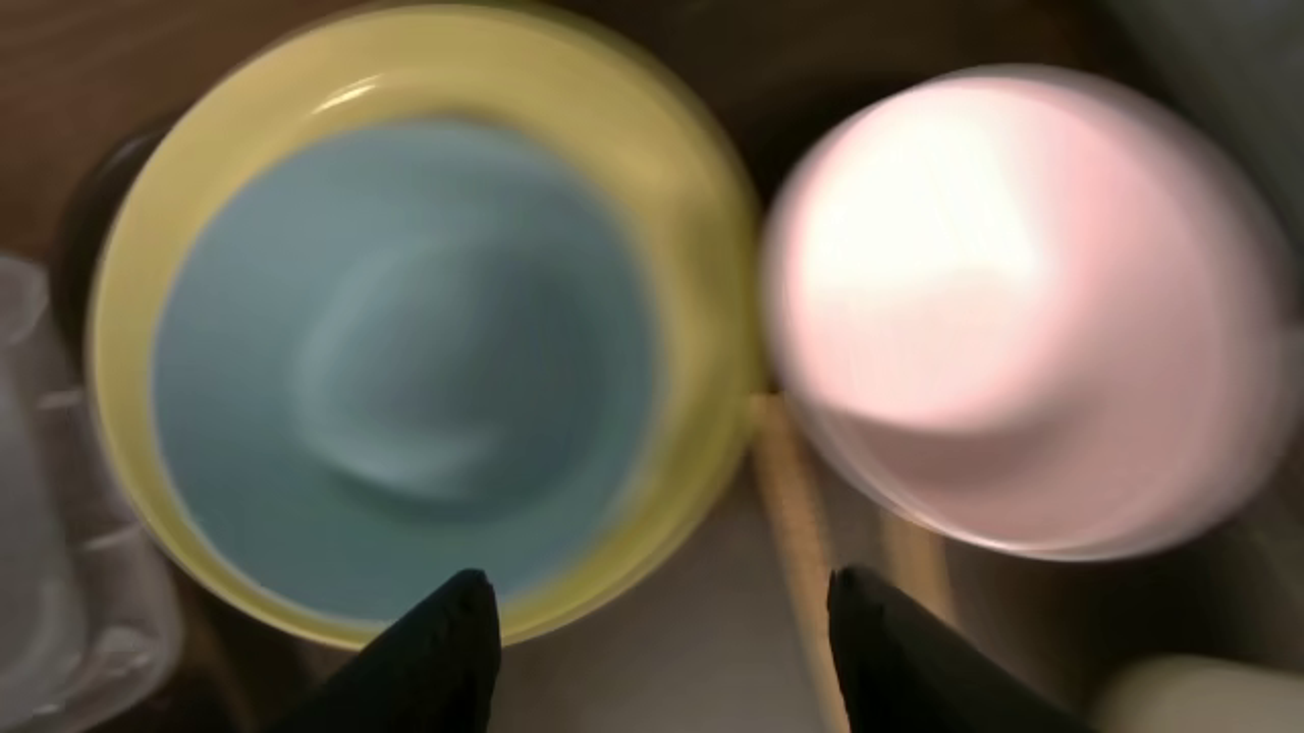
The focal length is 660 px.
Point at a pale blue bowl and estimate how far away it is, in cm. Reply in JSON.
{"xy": [410, 375], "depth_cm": 20.0}
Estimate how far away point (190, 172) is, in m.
0.192
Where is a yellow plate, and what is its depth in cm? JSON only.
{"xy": [518, 68], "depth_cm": 19.8}
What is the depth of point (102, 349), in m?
0.179
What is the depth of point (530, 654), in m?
0.188
